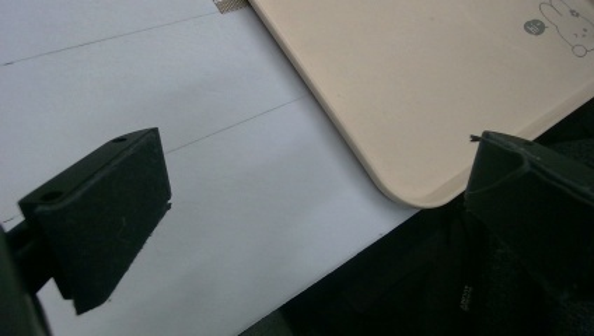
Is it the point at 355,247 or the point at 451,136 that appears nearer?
the point at 355,247

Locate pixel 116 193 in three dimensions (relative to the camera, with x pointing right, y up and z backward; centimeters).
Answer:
(-4.0, -0.6, -6.7)

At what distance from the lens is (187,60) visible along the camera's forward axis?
0.205 metres

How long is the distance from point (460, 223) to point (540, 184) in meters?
0.234

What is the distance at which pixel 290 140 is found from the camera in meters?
0.199

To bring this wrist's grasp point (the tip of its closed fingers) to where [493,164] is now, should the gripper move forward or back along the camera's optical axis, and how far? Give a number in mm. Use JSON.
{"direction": "back", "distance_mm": 31}

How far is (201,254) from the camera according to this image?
160 millimetres

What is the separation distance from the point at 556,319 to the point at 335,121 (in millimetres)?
196

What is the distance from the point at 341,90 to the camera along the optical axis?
0.723 feet

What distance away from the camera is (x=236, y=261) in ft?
0.534

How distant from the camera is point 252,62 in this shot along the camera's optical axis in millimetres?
217

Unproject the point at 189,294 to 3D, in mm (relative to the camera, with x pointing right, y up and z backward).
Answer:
(-54, -63, -152)

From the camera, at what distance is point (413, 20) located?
26.8 centimetres

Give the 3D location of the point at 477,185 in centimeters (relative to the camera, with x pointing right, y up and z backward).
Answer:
(4.9, -0.5, -8.3)

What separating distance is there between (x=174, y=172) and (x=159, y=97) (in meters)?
0.052

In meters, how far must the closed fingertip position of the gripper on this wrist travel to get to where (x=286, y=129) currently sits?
0.097

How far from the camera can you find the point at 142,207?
77mm

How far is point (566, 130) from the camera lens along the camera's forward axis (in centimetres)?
28.7

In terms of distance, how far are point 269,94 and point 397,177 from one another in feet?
0.337

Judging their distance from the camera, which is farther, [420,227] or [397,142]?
[420,227]

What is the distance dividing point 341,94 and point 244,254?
12.8cm

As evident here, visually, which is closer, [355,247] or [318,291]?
[355,247]

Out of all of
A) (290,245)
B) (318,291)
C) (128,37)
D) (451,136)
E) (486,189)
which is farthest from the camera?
(318,291)

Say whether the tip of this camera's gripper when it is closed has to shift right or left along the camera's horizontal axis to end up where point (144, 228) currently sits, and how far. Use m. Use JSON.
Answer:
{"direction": "left", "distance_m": 0.044}

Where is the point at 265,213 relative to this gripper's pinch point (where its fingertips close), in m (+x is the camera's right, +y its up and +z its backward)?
(-0.023, -0.031, -0.069)

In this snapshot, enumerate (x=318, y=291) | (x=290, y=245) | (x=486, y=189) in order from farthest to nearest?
(x=318, y=291), (x=290, y=245), (x=486, y=189)

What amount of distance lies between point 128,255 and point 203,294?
92mm
